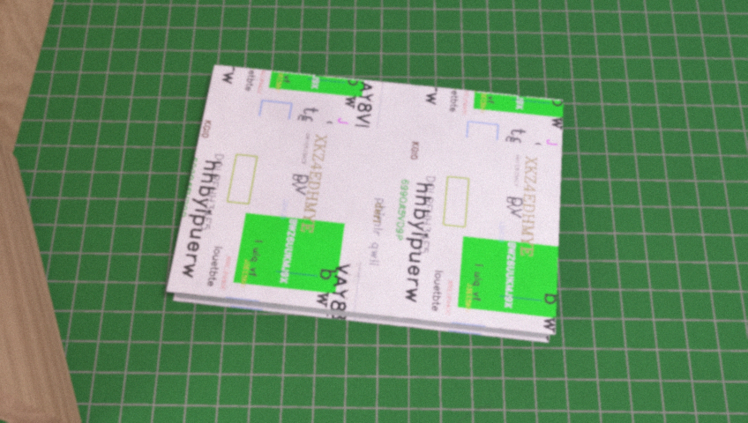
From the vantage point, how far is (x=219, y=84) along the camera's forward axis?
0.474 metres

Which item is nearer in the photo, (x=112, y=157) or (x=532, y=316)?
(x=532, y=316)

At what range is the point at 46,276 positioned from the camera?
450 mm

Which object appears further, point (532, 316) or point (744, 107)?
point (744, 107)

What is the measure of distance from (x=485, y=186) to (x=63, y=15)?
0.876ft

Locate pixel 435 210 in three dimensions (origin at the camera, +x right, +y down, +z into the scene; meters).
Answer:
(0.031, -0.001, 0.447)

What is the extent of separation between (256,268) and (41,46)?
19.4 cm

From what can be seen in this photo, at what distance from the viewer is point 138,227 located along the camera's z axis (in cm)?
46.0

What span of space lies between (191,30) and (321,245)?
161 mm

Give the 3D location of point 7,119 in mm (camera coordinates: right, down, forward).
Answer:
(-196, -49, 467)

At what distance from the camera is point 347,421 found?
0.423 meters

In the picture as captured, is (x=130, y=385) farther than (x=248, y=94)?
No

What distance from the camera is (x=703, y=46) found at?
505 millimetres

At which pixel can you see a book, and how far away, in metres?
[374, 204], 0.448 metres

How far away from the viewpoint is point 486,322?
16.71 inches

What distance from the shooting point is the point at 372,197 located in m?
0.449

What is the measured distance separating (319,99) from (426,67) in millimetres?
69

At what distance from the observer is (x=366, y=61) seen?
1.640 feet
